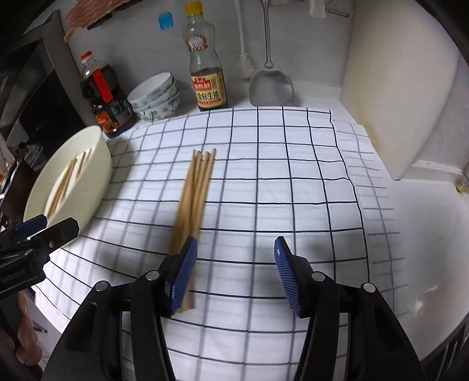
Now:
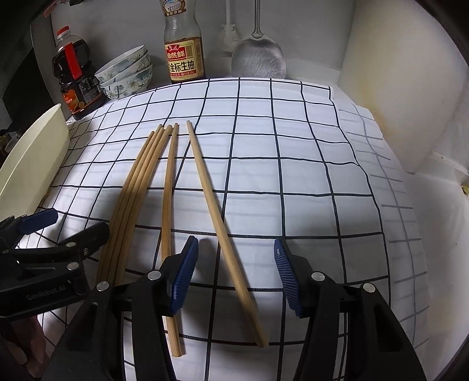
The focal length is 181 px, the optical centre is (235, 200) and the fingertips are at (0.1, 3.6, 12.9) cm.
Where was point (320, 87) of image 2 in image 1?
[322, 111]
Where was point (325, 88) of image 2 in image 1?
[326, 113]
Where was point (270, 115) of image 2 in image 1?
[283, 141]
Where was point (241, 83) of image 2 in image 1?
[259, 112]
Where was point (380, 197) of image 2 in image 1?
[364, 202]
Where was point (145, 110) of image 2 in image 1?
[182, 135]
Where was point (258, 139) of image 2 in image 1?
[275, 163]
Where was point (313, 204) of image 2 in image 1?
[312, 211]
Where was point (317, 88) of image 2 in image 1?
[320, 113]
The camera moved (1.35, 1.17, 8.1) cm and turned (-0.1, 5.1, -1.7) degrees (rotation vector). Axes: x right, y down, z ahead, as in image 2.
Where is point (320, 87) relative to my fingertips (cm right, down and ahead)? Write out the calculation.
In image 1: (322, 111)
Lens distortion: too large to triangulate
Depth: about 21.7 cm
Right of the camera: about 13.1 cm
Down from the camera: about -17.5 cm
From the fingertips = (right, down, depth) - fingertips = (13.1, -17.5, 21.7) - (0.1, 3.6, 12.9) = (13.0, -21.1, 8.8) cm
Would closing now pinch that exact spot? no
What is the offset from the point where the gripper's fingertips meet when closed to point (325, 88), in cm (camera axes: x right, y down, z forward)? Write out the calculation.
In image 1: (326, 113)
Lens distortion: too large to triangulate
Depth: about 21.6 cm
Right of the camera: about 14.0 cm
Down from the camera: about -17.3 cm
From the fingertips = (right, down, depth) - fingertips = (14.0, -17.3, 21.6) - (0.1, 3.6, 12.9) = (13.9, -20.9, 8.7) cm
Would closing now pinch that exact spot? no
